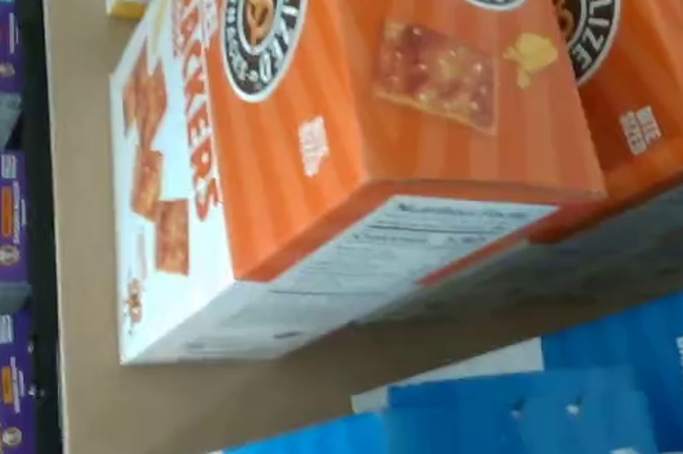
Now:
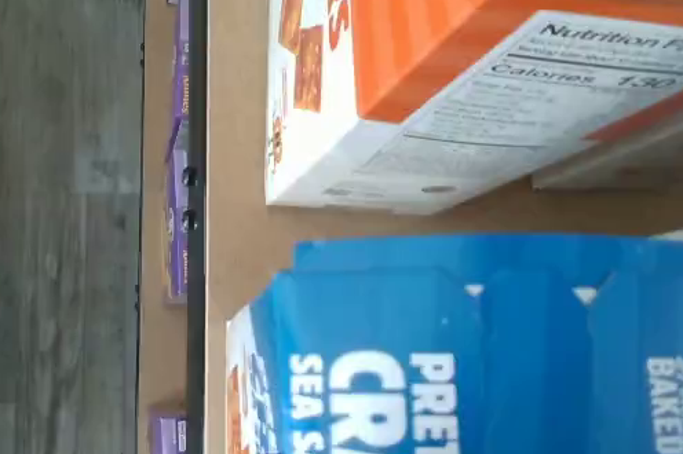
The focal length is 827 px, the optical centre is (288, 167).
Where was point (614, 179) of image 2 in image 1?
[424, 312]
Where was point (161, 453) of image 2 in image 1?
out of view
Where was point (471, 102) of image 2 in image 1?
[331, 262]
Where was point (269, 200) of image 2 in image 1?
[124, 359]
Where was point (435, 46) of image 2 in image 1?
[313, 222]
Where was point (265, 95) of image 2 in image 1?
[114, 259]
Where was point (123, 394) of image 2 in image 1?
out of view
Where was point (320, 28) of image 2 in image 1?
[184, 201]
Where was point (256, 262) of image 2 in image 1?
[116, 422]
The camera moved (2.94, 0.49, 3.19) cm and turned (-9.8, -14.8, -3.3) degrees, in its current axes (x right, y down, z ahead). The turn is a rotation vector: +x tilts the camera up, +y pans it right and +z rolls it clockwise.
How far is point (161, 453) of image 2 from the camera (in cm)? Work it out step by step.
In image 1: out of view, so can't triangulate
Estimated depth ≈ 74.7 cm
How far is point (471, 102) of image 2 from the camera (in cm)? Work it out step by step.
In image 1: (331, 262)
Lens distortion: small
Without the rotation = (331, 262) rotated by (9.8, 14.8, 3.3) degrees = (551, 129)
Shift in x = 551 - 471 = 80 px
Pixels from centre = 551 - 288 = 263 px
Depth = (focal length * move right - pixels from centre * move ahead) / shift = (827 * 2.94 - 263 * 3.19) / 80 = (2431.38 - 838.97) / 80 = 1592.41 / 80 = 19.9 cm
